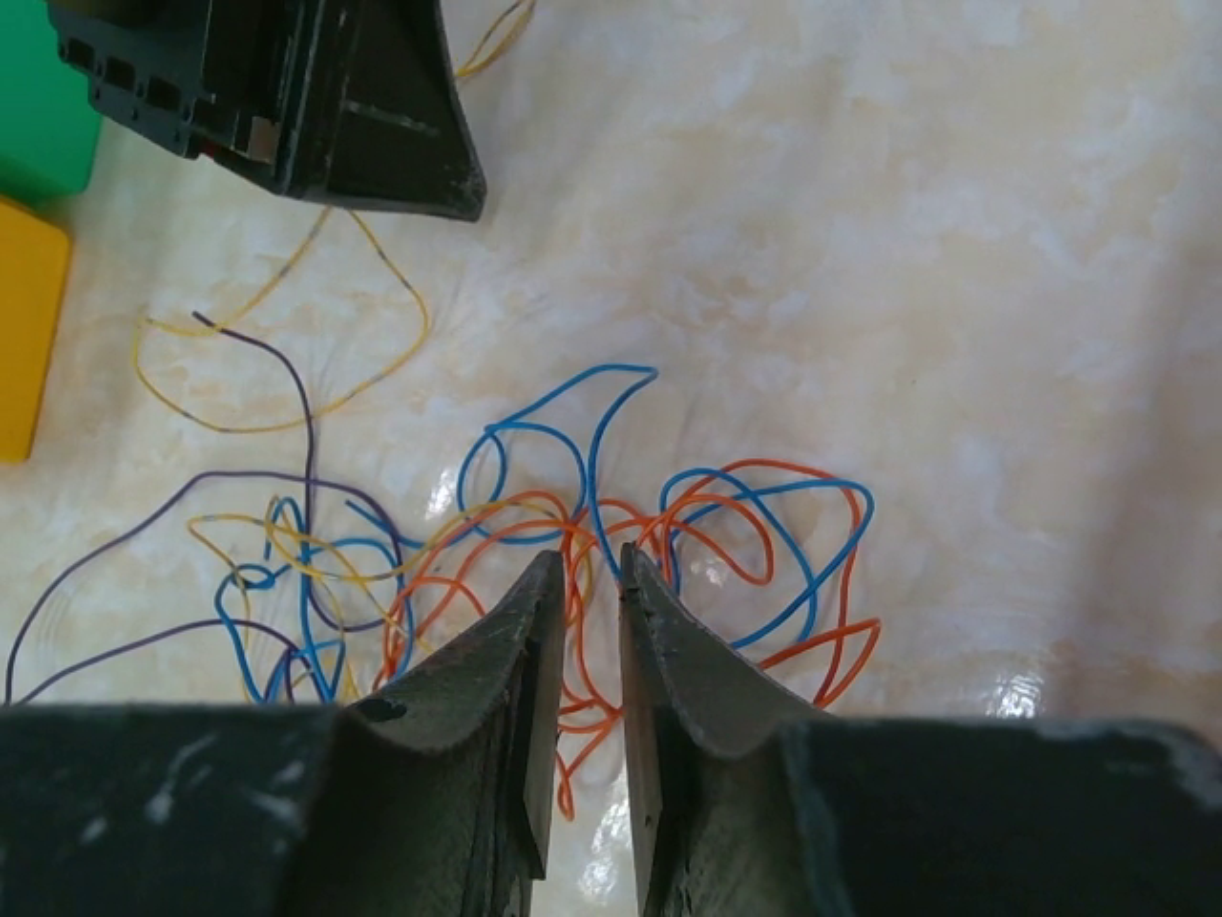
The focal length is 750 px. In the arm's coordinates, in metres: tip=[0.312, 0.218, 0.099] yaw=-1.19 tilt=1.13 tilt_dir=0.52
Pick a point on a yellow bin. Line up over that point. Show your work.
Yellow bin: pixel (35, 249)
Where the gripper would land: (672, 593)
Gap right in the picture ≈ -0.259 m
Gap up in the picture ≈ 0.139 m
Picture right, in the arm's axes = (cos(yaw), sin(yaw)) = (cos(-1.19), sin(-1.19)) = (0.372, -0.928)
Picture up, in the arm's axes = (-sin(yaw), cos(yaw)) = (0.928, 0.372)
Move = gap right · picture right + gap up · picture up = -0.259 · (0.372, -0.928) + 0.139 · (0.928, 0.372) = (0.033, 0.292) m
Goal = tip + move = (0.312, 0.218) + (0.033, 0.292) = (0.345, 0.510) m
Distance to move = √(0.033² + 0.292²) = 0.294 m
Lined up before moving (within 0.02 m)? 0.294 ≥ 0.02, so no
